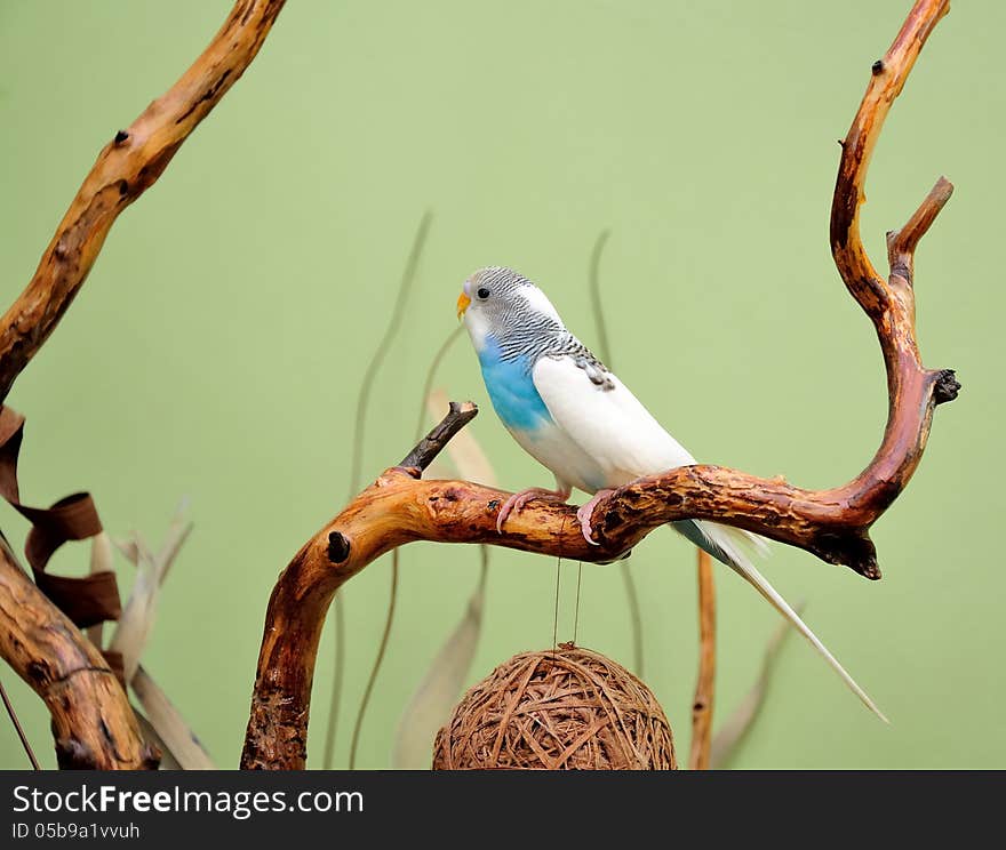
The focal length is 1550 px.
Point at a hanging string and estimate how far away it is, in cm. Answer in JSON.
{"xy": [577, 599], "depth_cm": 49.8}
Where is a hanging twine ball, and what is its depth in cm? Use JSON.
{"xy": [557, 719], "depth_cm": 45.7}
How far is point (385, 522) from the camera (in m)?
0.491
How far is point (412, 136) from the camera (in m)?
0.693
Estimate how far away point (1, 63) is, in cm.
70.7
